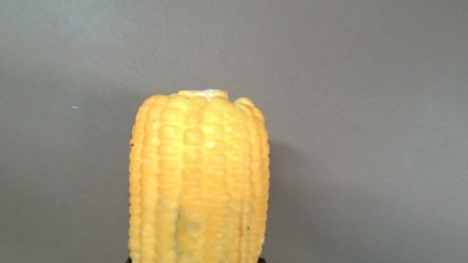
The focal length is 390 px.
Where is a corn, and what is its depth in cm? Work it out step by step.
Location: (200, 146)
Edge pixels: (130, 234), (263, 235)
Size in the image = √((263 − 130)² + (235 − 234)²) = 133 px
Actual size ≈ 4.8 cm
Depth = focal length × actual size ÷ size in the image = 390 × 4.8 ÷ 133 = 14.1 cm
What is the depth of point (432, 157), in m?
0.22
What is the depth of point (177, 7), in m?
0.22
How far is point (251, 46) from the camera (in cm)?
21.6
